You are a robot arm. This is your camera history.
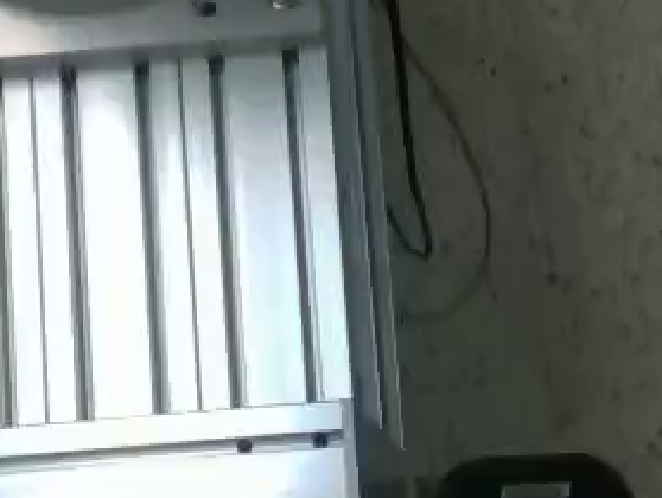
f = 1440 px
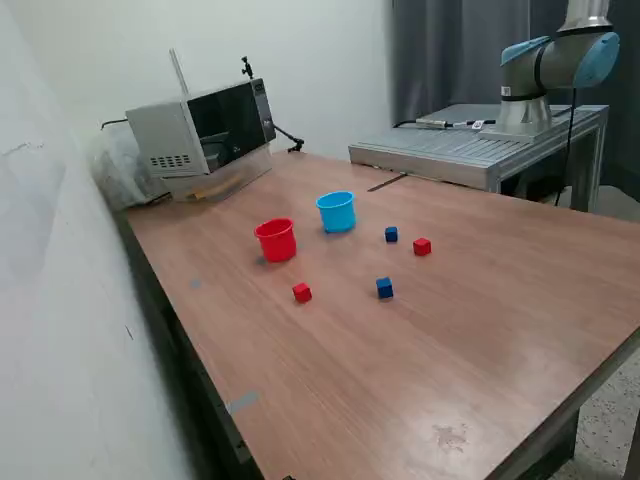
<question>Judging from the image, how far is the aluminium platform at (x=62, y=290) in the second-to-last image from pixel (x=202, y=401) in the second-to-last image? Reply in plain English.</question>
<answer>The real-world distance between the aluminium platform at (x=62, y=290) in the second-to-last image and pixel (x=202, y=401) in the second-to-last image is approximately 2.9 inches.</answer>
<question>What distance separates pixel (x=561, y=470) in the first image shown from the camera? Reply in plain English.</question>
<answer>The distance from the camera to pixel (x=561, y=470) in the first image shown is 40.0 inches.</answer>
